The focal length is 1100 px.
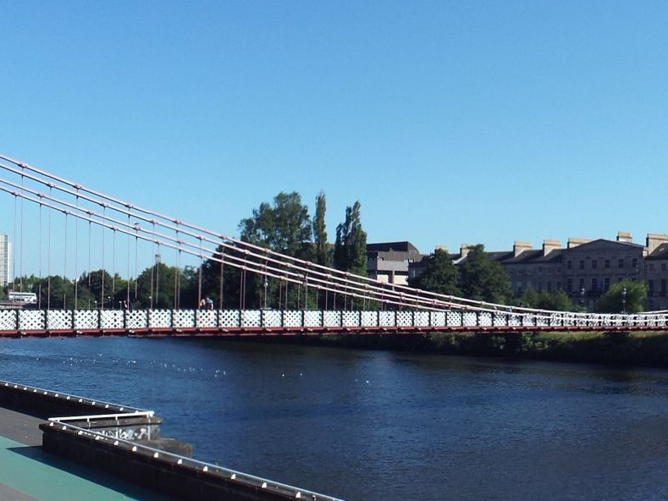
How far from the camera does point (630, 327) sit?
53743 millimetres

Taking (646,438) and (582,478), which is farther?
(646,438)

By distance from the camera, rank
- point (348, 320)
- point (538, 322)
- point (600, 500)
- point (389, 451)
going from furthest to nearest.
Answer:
1. point (538, 322)
2. point (348, 320)
3. point (389, 451)
4. point (600, 500)

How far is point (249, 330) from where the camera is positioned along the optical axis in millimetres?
38216

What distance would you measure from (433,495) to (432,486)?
1.21 m

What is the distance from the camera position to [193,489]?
18552 millimetres

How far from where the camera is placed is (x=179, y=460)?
1906 cm

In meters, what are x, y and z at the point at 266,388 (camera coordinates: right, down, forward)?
(-3.34, 6.76, 53.91)

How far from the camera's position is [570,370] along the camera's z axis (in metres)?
69.4

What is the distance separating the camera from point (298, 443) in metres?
35.3

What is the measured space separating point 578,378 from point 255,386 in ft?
62.8

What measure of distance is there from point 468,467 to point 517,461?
2330mm

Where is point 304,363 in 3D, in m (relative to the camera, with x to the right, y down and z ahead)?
(-2.04, 7.51, 73.64)

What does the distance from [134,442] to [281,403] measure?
83.3 feet

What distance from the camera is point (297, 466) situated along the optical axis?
100 feet

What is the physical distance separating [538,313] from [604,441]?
14.8 metres

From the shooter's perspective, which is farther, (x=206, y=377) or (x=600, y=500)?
(x=206, y=377)

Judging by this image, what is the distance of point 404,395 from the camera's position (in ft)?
169

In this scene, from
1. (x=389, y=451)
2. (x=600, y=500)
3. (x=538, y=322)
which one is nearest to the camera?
(x=600, y=500)

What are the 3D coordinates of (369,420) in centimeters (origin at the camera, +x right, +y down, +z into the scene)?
(127, 636, 4188)

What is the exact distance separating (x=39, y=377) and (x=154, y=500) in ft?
133

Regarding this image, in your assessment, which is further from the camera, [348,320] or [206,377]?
[206,377]

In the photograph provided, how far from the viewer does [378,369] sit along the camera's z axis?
68365mm
